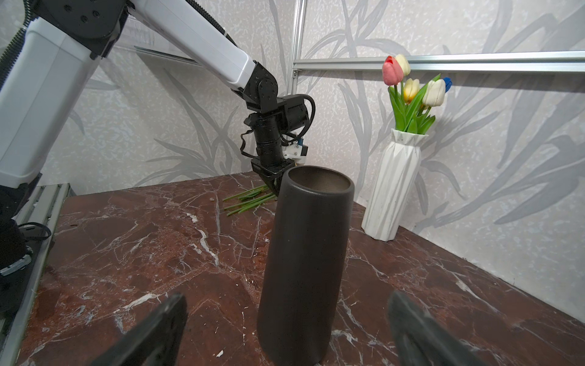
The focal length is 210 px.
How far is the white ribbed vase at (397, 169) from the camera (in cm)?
45.0
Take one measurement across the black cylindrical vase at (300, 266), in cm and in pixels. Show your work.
True span ≈ 8.0 cm
Edge pixels: (266, 260), (342, 274)
Apparent span = √((342 - 266)² + (274 - 260)²) = 77 px
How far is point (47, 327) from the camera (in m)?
0.25
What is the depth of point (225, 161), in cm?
82.2
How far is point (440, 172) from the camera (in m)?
0.53
